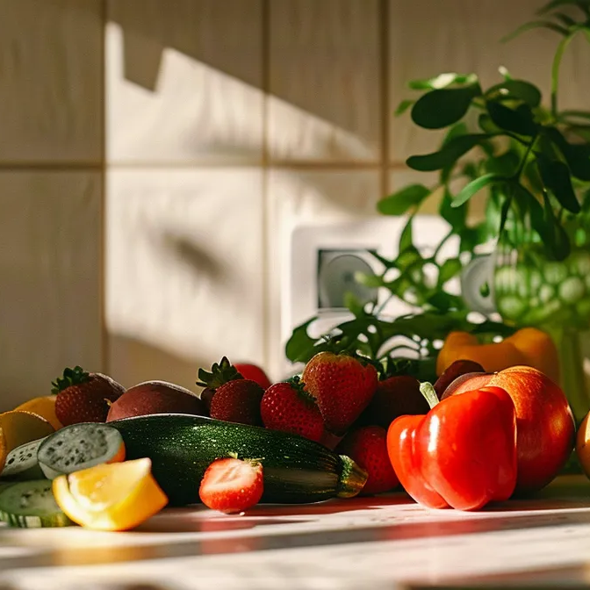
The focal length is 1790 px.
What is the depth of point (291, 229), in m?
1.479
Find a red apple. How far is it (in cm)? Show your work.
Location: (531, 422)
Opposite edges: (502, 370), (556, 476)
Span in the image = sqrt((556 - 502)^2 + (476 - 370)^2) = 119 px
Real span ≈ 7.5 cm
Depth = focal length * real span / span in the image = 1790 * 7.5 / 119 = 112.8 cm
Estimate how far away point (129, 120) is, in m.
1.482
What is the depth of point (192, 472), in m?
1.099
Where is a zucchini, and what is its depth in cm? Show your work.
Location: (245, 442)
Opposite edges: (109, 423), (364, 480)
Span in the image = sqrt((364 - 109)^2 + (480 - 423)^2) = 261 px
Real span ≈ 16.2 cm
Depth = focal length * real span / span in the image = 1790 * 16.2 / 261 = 111.1 cm
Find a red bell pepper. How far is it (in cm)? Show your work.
Location: (456, 450)
Opposite edges: (399, 476), (514, 425)
Span in the image = sqrt((514 - 399)^2 + (476 - 425)^2) = 126 px
Real span ≈ 7.5 cm
Depth = focal length * real span / span in the image = 1790 * 7.5 / 126 = 106.5 cm
